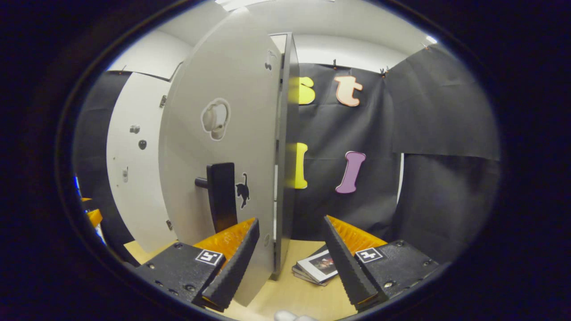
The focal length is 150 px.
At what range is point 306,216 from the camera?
0.856m

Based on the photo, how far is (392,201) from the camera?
2.395 feet

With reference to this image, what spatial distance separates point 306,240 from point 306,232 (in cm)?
8.8

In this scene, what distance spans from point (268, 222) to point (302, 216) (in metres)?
0.627

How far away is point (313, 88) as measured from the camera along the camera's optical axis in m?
0.789

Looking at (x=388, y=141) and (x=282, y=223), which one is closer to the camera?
(x=282, y=223)

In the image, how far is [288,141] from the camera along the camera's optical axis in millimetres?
351

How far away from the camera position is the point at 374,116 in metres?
0.730

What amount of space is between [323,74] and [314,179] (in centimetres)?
80.0

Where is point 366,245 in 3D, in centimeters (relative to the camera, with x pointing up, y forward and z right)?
(-6.8, 7.6, 5.9)

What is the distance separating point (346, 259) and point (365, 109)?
93.6 centimetres

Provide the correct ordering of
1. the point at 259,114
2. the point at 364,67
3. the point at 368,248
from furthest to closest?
the point at 364,67 → the point at 259,114 → the point at 368,248

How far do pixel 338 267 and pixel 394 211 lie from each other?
1.008 metres

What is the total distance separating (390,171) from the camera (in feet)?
2.404

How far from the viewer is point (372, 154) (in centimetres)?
75.7

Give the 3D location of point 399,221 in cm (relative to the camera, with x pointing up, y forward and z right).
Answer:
(-40.0, 59.1, 69.9)

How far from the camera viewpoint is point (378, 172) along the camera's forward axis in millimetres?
754

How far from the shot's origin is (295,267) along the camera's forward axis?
1.530ft

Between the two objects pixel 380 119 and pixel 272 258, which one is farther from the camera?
pixel 380 119

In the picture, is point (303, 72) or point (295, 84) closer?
point (295, 84)

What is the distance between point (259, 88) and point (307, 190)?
73.9cm

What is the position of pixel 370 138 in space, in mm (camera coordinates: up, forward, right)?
(173, 751, 521)

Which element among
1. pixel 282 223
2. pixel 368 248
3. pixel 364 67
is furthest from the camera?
pixel 364 67
